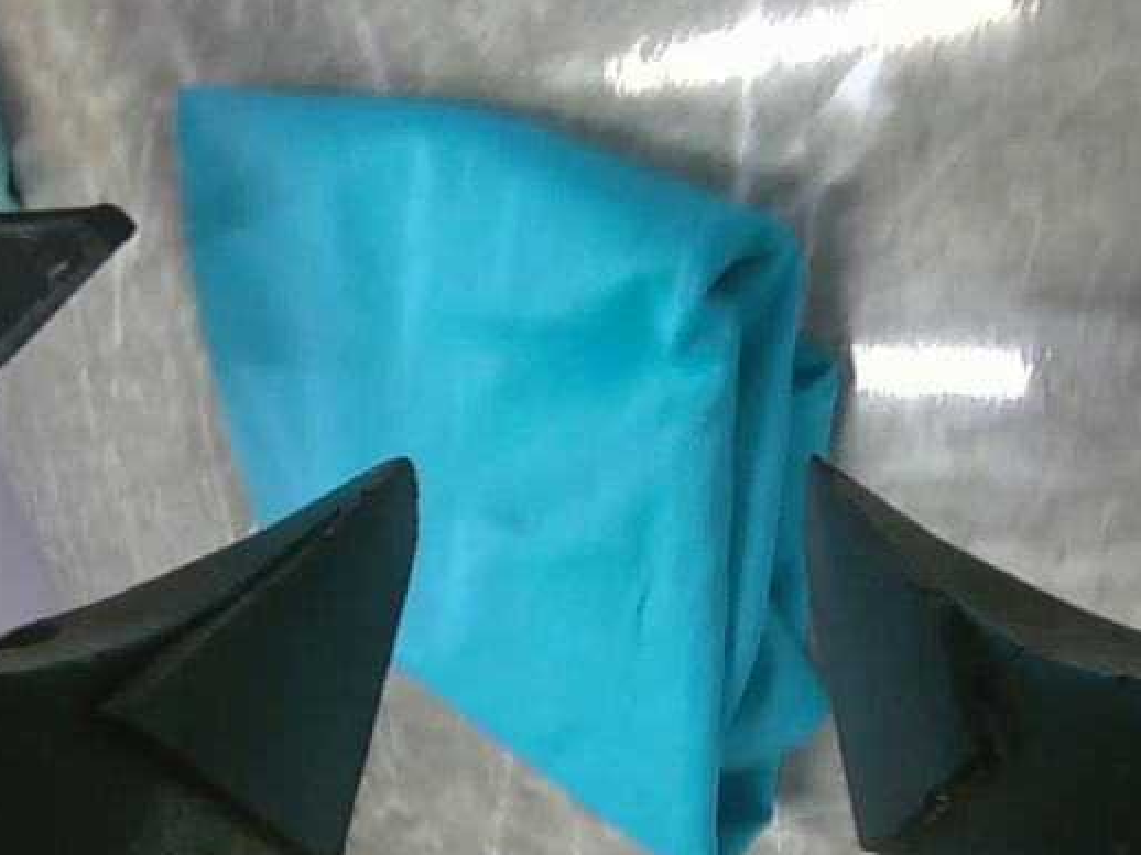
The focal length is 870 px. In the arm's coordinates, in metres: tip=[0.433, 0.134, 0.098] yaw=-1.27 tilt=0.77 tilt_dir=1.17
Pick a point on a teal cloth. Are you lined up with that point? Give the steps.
Teal cloth: at (446, 285)
Going straight down, the gripper lands at: (779, 369)
Error right in the image ≈ -0.095 m
Error up in the image ≈ 0.005 m
Image right, in the arm's axes = (cos(yaw), sin(yaw)) = (cos(-1.27), sin(-1.27)) = (0.296, -0.955)
Image up, in the arm's axes = (-sin(yaw), cos(yaw)) = (0.955, 0.296)
Move = error right * image right + error up * image up = -0.095 * (0.296, -0.955) + 0.005 * (0.955, 0.296) = (-0.023, 0.092) m
Target = tip + move = (0.433, 0.134) + (-0.023, 0.092) = (0.410, 0.226) m
Length of the move = sqrt((-0.023)^2 + 0.092^2) = 0.095 m
Lined up (within 0.02 m)? 0.095 >= 0.02, so no
